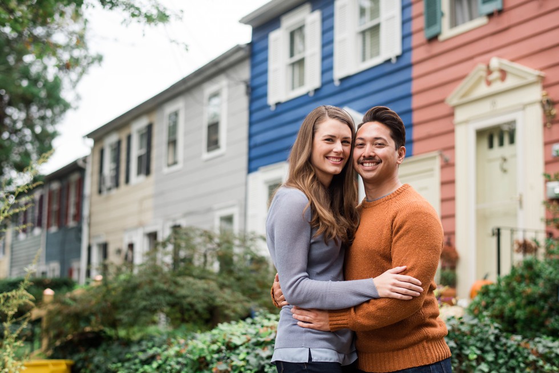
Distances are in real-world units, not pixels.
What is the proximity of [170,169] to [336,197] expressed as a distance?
13303 millimetres

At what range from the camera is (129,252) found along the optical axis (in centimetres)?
1622

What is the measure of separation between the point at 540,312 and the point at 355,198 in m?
4.03

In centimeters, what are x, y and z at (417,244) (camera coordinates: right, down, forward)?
(53, 22, 234)

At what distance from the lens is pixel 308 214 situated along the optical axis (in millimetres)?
2535

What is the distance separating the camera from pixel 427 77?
908 cm

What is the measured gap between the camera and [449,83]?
877 centimetres

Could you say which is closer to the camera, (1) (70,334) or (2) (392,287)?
(2) (392,287)

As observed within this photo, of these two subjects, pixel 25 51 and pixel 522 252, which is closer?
pixel 522 252

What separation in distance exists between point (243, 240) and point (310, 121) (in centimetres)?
600

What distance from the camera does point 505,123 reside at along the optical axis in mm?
8086

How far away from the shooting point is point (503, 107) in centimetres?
797

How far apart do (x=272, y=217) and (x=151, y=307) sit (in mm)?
4835

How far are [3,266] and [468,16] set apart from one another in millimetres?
26692

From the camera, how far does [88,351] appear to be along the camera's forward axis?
7359mm

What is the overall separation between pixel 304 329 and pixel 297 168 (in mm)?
689

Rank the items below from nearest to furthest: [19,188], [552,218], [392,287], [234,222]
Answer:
[392,287] → [19,188] → [552,218] → [234,222]

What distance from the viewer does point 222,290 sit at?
7668 mm

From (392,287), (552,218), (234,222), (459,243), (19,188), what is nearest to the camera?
(392,287)

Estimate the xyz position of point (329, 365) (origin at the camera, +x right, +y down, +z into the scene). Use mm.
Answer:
(204, 724, 2453)

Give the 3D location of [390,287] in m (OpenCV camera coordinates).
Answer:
(0.43, 0.39, 2.32)

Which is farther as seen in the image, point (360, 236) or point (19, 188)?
point (19, 188)

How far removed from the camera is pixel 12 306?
4.65m
